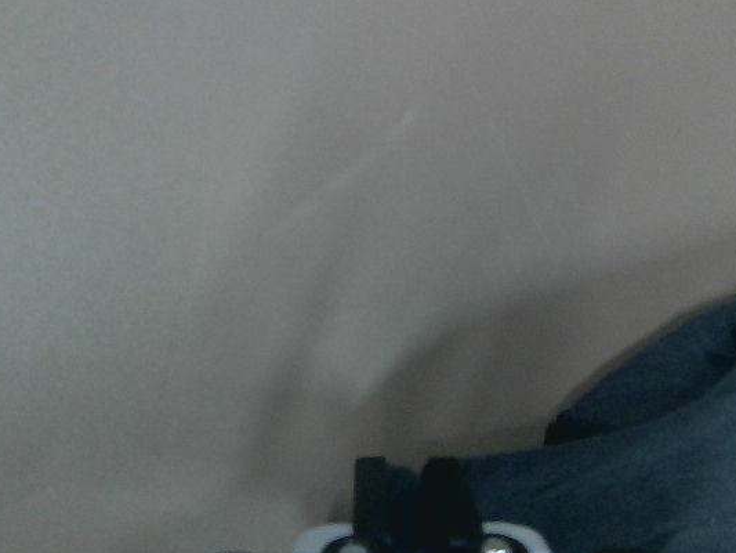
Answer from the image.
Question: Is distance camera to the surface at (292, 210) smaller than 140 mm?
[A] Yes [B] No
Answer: [B]

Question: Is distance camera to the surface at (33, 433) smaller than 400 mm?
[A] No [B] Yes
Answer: [B]

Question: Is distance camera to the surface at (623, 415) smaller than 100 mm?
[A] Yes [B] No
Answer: [B]

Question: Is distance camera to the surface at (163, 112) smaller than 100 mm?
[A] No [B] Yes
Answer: [A]

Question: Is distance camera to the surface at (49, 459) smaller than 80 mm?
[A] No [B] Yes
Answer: [A]

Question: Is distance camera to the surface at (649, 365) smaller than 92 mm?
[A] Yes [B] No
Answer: [B]

